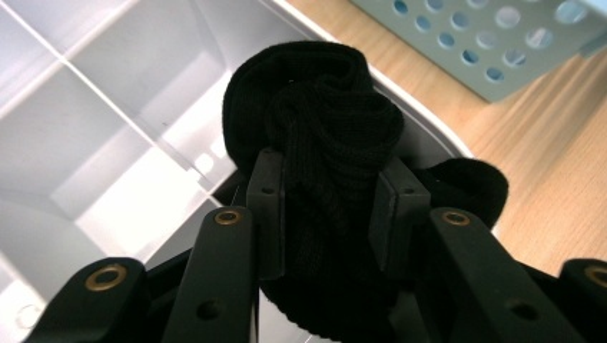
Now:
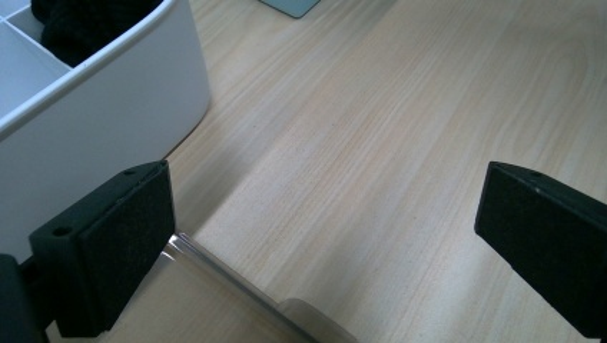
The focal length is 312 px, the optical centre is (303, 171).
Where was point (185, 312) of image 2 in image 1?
out of view
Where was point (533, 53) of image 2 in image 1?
out of view
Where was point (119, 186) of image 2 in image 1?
on the gripper
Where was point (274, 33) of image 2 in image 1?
[461, 124]
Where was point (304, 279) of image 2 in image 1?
out of view
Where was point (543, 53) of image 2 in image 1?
out of view
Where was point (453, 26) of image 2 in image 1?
out of view
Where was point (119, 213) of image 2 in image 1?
on the gripper
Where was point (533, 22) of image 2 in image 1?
out of view
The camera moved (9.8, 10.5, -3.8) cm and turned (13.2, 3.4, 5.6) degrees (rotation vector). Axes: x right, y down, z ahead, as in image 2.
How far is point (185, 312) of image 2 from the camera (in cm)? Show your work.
Same point in image 1: out of view, so can't triangulate
Estimated depth ≈ 14.0 cm
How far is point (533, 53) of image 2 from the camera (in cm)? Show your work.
Same point in image 1: out of view, so can't triangulate
Estimated depth ≈ 22.1 cm
